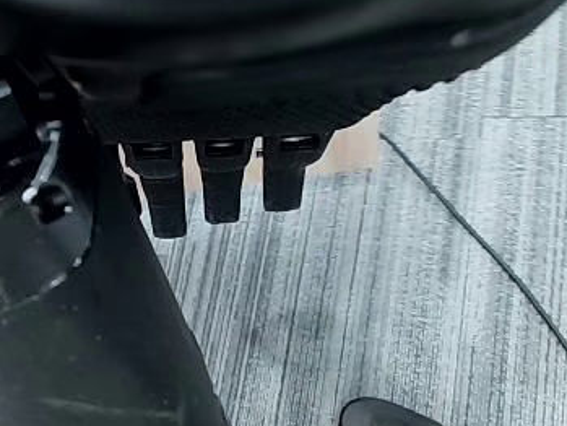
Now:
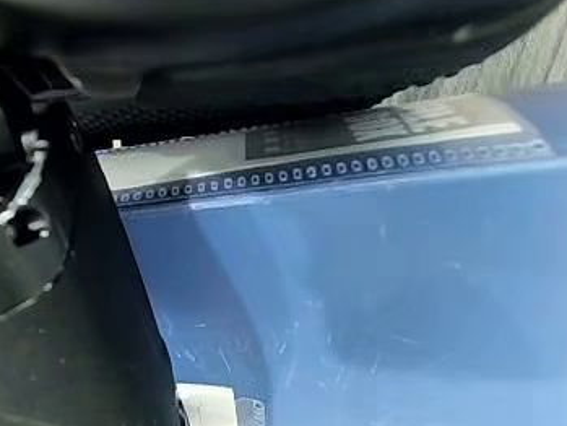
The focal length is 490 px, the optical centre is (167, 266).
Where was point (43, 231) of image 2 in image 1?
moved
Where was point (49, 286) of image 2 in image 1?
moved
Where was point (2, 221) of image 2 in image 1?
moved
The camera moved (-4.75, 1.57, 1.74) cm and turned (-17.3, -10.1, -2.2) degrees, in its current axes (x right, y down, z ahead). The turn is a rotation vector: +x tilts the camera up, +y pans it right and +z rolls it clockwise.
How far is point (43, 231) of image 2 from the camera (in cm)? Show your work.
In image 1: it moved, so can't triangulate
Estimated depth ≈ 5.2 cm
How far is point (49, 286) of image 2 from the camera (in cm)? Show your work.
In image 1: it moved, so can't triangulate
Estimated depth ≈ 5.4 cm
